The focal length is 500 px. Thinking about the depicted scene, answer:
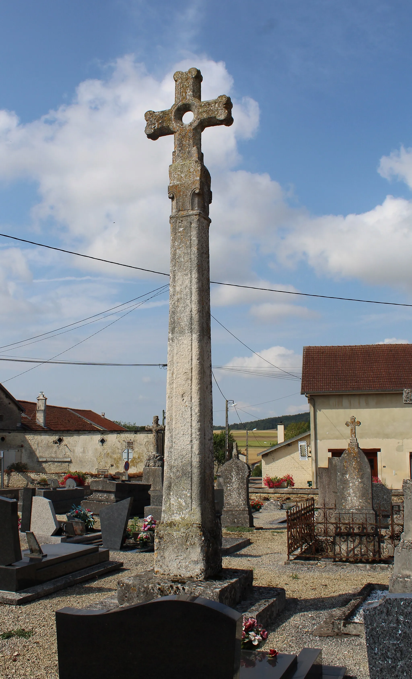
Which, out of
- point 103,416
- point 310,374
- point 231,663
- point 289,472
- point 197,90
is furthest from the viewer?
point 103,416

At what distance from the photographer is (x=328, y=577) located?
23.1 ft

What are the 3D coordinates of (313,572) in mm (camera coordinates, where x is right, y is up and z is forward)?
(1608, -3485, 7418)

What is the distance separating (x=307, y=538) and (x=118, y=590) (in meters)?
5.47

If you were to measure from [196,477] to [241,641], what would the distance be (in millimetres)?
1508

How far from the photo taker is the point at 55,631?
475 centimetres

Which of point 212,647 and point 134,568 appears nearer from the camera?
point 212,647

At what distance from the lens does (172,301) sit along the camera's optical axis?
497 cm

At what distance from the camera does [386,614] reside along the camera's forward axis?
7.36 feet

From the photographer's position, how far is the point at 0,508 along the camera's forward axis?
6.06 m

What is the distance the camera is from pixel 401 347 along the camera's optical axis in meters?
24.6

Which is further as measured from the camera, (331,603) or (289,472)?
(289,472)

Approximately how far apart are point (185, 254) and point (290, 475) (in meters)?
22.7

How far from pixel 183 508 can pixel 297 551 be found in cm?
551

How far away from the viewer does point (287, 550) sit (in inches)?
341

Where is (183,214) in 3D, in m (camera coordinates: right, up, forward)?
(-0.23, 1.28, 5.08)

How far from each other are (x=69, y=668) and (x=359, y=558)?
266 inches

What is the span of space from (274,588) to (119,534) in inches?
184

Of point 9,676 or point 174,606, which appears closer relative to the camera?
point 174,606

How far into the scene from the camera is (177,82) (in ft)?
17.9

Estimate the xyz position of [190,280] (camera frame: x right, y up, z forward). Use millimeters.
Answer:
(-156, 586, 4895)

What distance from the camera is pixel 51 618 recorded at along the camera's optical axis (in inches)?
202

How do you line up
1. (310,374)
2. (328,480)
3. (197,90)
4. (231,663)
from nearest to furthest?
(231,663) < (197,90) < (328,480) < (310,374)
